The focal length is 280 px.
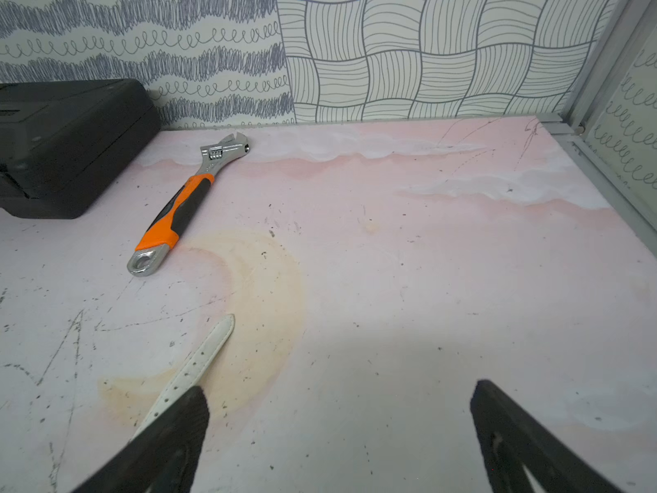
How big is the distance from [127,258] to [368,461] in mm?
246

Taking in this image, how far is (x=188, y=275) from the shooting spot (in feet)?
0.769

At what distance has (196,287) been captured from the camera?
0.226m

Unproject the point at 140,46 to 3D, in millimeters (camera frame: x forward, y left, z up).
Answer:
(359, 243, 242)

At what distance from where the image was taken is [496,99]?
0.375m

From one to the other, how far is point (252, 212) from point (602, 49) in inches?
17.77

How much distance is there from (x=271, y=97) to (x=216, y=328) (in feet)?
1.051

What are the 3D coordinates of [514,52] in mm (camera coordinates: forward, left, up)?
(337, -235, 228)

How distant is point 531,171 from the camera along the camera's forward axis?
28.0 cm

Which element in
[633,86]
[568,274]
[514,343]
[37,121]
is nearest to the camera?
[514,343]

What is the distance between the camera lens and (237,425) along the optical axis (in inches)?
6.42

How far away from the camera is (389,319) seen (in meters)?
0.195

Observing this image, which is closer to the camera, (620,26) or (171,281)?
(171,281)

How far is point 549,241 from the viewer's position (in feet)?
0.737

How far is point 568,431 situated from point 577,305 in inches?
3.26

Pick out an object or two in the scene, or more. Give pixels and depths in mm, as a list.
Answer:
- black tool case (44, 141): 262 mm
- orange-handled wrench (184, 209): 267 mm

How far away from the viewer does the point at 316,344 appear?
0.189m

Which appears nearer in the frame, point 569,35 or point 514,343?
point 514,343
